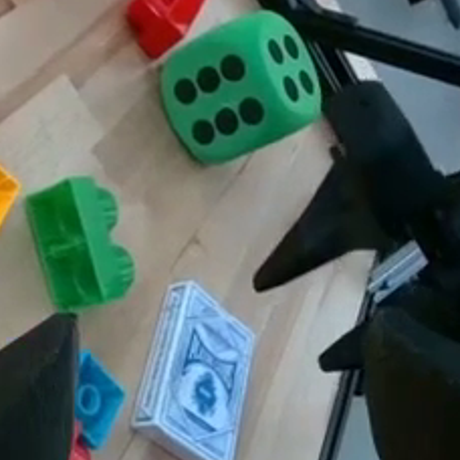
If detections are sorted by top-left-origin y in descending order, which comes first, the red block @ (166, 7) or the green dotted die @ (241, 87)?

the green dotted die

If the green dotted die @ (241, 87) were pushed sideways until it fit snugly against the red block @ (166, 7), which way would it travel in the photo, left or right?

left

Suppose the image were accidentally flipped horizontally. Would the green dotted die @ (241, 87) then show up to the left or right of the red block @ (166, 7)?

left

Suppose the picture is drawn on a screen starting at its bottom row. Which shows up first, the green dotted die @ (241, 87) or the red block @ (166, 7)?

the green dotted die

